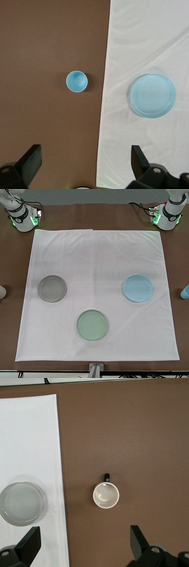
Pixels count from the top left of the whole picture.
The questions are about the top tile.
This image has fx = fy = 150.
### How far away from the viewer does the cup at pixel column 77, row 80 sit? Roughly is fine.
About 62 cm

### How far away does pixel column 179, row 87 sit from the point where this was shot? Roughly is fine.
About 62 cm

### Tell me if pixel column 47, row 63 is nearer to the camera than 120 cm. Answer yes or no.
Yes

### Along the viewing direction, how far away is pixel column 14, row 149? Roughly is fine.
About 68 cm

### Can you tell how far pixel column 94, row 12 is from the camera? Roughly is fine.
About 58 cm

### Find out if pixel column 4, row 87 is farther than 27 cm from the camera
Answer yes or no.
Yes

